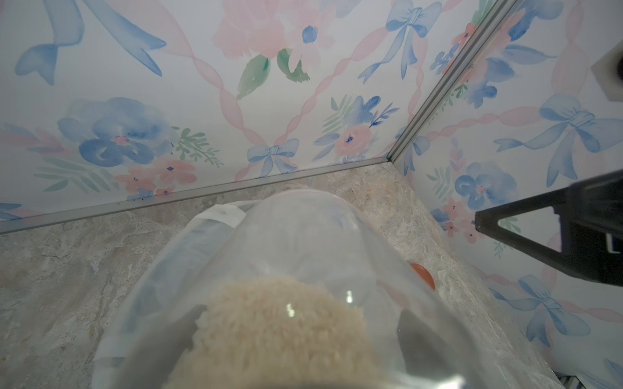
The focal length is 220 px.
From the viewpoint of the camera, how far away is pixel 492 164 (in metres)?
0.60

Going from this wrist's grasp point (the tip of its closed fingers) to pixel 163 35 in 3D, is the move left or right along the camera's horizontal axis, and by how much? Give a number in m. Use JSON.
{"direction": "left", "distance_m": 0.203}

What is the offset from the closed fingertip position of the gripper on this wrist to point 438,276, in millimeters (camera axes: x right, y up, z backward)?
(345, -142, -478)

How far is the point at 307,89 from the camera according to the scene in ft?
1.56

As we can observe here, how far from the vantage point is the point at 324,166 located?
716mm

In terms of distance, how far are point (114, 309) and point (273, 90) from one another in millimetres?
462

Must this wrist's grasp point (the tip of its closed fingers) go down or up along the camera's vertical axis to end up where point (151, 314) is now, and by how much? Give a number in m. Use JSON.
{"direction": "down", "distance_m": 0.026}

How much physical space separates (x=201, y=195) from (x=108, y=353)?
417mm

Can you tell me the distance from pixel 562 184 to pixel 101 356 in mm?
797

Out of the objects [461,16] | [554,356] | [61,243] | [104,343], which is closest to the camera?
[104,343]

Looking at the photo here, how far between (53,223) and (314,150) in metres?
0.58

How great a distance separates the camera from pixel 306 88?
1.551 ft

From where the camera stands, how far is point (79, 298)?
1.173ft

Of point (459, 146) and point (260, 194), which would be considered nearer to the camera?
point (260, 194)

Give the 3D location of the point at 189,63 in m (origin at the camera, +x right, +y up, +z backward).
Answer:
(-0.187, 0.200, -0.346)

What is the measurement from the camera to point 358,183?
69.2 centimetres

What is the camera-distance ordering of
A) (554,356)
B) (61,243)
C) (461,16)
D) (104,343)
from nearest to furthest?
(104,343), (61,243), (461,16), (554,356)

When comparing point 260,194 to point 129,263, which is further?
point 260,194

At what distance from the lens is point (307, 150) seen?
0.62 m

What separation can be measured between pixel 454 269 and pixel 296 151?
0.53 metres

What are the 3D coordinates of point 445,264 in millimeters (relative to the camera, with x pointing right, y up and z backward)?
(380, -171, -600)

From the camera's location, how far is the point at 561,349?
0.54 meters

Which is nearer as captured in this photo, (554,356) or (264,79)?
(264,79)

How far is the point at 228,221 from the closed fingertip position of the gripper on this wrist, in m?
0.14

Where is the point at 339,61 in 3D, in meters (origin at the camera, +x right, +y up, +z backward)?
(0.069, 0.269, -0.457)

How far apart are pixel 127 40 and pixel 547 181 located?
2.790 ft

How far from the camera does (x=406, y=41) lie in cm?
48.9
